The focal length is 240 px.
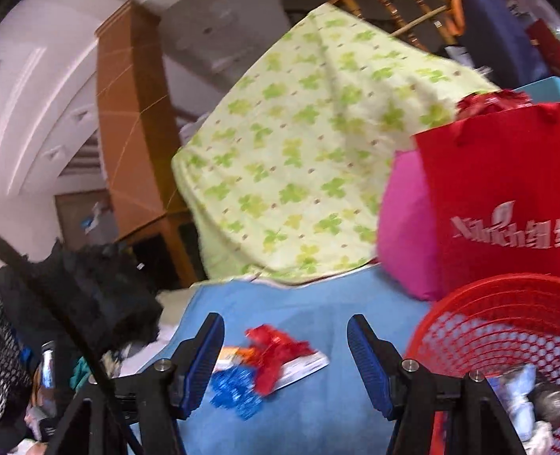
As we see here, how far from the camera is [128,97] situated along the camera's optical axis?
1.057 meters

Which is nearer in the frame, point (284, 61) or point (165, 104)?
point (284, 61)

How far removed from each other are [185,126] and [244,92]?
3603mm

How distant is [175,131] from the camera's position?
1.372 meters

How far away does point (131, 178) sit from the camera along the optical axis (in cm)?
111.9

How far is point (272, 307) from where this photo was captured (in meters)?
0.714

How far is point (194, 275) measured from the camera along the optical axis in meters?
1.159

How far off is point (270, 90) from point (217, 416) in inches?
51.40

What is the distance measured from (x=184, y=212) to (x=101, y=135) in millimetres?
795

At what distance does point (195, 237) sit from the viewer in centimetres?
126.8

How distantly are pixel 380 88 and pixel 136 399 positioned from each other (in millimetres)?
899

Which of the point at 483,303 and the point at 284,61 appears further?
the point at 284,61

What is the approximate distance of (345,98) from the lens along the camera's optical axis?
83.8 cm

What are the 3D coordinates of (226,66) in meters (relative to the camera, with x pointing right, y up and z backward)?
(-0.800, 2.449, -3.005)

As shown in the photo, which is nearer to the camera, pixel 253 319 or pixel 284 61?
pixel 253 319

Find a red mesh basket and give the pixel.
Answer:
(516, 302)

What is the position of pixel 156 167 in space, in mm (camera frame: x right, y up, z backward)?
(-635, 321, -1114)

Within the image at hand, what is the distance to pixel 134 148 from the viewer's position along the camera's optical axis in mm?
1089
